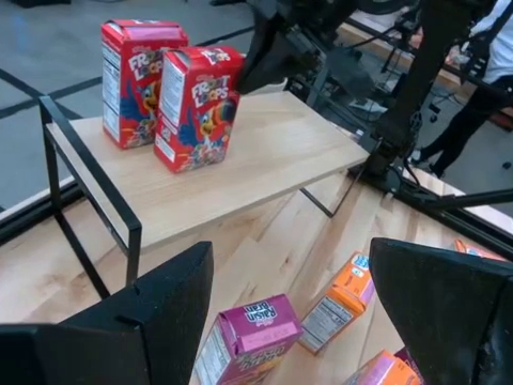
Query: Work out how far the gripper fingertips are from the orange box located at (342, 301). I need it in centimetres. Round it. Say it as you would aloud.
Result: Twenty-eight centimetres
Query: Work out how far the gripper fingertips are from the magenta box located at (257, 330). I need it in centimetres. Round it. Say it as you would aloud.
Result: Twenty-two centimetres
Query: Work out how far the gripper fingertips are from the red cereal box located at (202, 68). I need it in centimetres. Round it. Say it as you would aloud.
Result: Twenty-five centimetres
